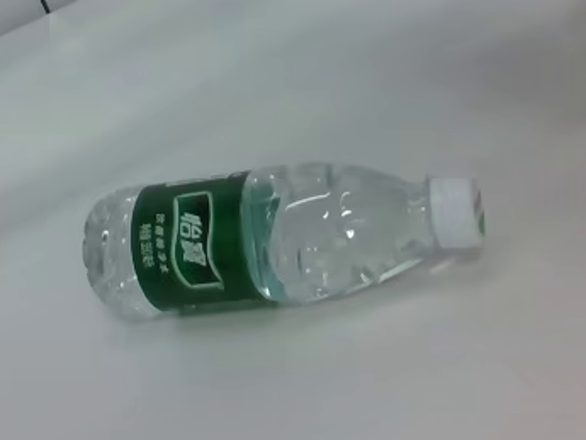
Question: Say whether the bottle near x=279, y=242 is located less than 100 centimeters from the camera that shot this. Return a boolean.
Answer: True

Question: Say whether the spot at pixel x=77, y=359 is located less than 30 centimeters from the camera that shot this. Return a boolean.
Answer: False

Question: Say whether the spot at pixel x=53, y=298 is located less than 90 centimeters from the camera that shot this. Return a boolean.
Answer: True

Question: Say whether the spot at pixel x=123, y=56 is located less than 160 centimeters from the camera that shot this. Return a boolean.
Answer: True

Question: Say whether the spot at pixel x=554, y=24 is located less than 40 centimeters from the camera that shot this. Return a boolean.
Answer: False

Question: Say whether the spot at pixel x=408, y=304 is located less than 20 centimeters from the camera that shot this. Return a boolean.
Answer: False

